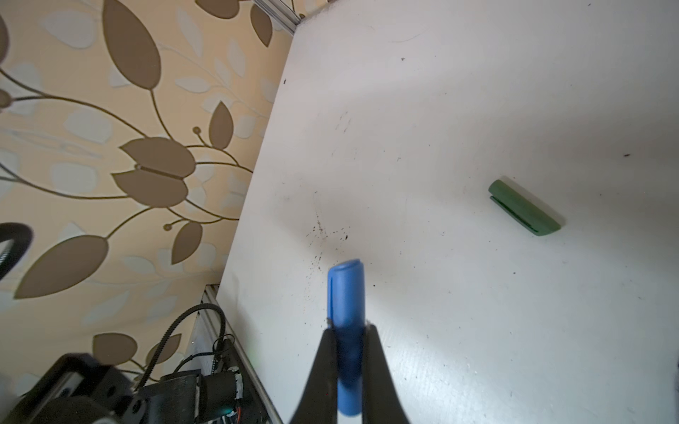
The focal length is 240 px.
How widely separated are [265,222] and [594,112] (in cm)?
51.1

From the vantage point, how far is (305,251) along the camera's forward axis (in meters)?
0.40

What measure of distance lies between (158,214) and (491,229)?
0.68 metres

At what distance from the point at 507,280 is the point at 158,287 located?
738mm

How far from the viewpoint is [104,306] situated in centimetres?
53.3

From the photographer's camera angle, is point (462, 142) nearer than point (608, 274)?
No

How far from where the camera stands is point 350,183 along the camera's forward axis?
0.36 m

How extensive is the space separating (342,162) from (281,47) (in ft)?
1.64

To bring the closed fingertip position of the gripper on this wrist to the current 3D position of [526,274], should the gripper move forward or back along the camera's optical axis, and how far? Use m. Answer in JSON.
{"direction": "forward", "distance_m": 0.100}

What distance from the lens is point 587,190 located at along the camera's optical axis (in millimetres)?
180

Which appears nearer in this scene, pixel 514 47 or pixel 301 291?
pixel 514 47

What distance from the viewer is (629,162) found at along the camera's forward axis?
0.551ft

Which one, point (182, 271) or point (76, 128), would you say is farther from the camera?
point (182, 271)

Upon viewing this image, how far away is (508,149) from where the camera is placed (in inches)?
8.78

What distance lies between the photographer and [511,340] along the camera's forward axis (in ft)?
0.63

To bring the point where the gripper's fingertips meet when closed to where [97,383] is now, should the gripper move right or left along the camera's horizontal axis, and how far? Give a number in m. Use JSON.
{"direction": "left", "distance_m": 0.166}

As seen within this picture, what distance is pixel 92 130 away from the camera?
0.47 meters

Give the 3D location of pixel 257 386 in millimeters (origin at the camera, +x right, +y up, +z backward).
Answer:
(-157, -293, -409)

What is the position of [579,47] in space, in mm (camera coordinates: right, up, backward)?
(197, 127, -202)

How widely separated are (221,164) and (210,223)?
154 millimetres

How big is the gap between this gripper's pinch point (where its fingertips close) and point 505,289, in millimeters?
173

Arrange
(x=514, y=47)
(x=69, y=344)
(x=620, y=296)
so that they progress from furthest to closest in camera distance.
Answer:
(x=69, y=344) → (x=514, y=47) → (x=620, y=296)

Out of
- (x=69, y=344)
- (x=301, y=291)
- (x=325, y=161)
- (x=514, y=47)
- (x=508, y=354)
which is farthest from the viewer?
(x=69, y=344)

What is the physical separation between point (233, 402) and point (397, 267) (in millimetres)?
380

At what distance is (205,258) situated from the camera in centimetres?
65.5

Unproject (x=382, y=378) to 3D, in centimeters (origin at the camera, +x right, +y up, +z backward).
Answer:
(1.0, -4.5, -6.6)

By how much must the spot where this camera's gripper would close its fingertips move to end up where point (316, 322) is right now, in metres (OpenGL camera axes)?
(-0.045, -0.110, -0.254)
